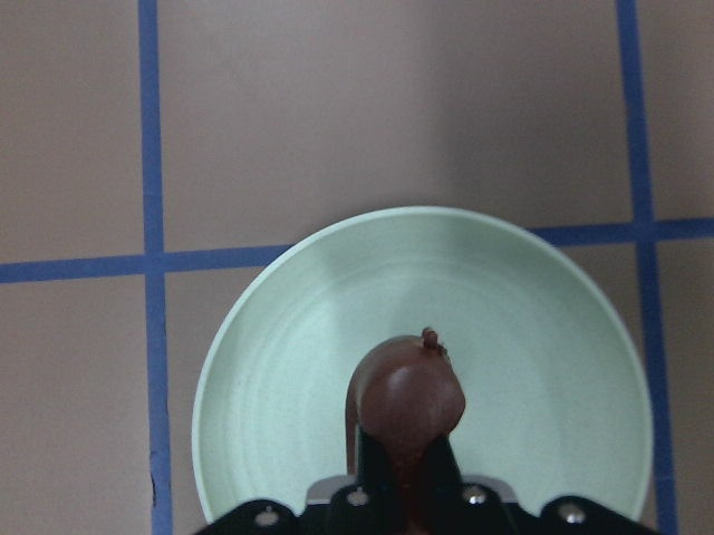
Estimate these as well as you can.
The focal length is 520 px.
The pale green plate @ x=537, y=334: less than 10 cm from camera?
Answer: No.
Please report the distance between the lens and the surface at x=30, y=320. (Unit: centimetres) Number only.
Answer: 26
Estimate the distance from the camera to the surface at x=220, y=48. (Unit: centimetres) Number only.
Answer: 26
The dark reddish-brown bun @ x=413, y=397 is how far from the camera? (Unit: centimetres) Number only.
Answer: 15
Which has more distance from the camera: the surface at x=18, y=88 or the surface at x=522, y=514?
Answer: surface at x=18, y=88
